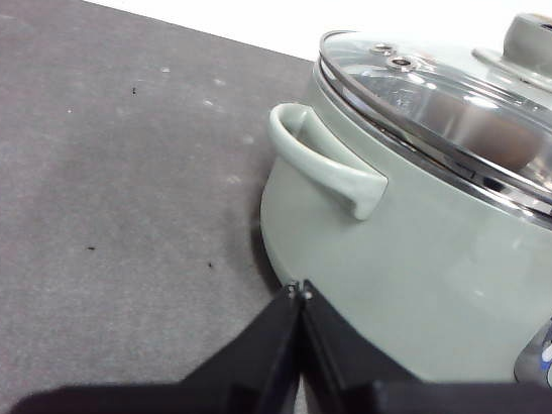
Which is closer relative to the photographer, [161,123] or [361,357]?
[361,357]

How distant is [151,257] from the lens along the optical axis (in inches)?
11.58

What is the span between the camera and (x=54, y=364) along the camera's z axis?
223 mm

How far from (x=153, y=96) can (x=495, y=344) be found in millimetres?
402

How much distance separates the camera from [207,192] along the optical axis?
0.369 metres

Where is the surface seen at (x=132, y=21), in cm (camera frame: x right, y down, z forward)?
(-20.4, -26.5, 66.6)

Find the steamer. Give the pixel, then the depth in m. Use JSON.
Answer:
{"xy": [423, 262], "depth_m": 0.202}

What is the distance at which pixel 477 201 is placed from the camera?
18.0 centimetres

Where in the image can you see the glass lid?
(473, 121)

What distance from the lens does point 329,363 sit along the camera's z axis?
0.278 feet

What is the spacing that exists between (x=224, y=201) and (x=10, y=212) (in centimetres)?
14.3

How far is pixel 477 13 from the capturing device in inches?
31.26

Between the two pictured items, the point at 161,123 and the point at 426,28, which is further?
the point at 426,28

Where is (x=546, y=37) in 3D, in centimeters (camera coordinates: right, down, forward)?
(14.1, -8.8, 23.2)

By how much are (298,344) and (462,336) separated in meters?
0.127

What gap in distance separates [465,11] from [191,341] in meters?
0.778

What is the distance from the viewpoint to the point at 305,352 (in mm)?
108

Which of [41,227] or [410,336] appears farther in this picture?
[41,227]

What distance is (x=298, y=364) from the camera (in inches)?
4.57

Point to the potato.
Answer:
(504, 140)
